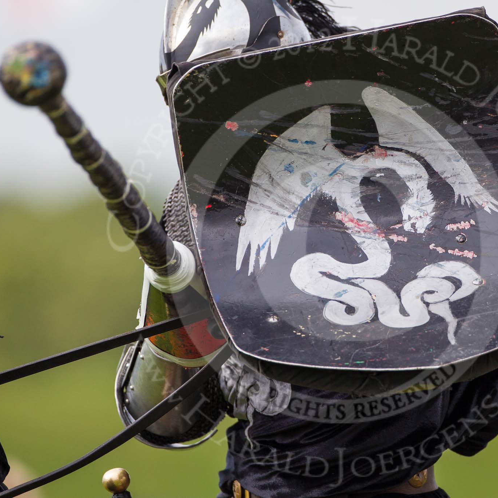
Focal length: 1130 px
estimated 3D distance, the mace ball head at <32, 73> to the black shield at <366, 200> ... 0.6 m
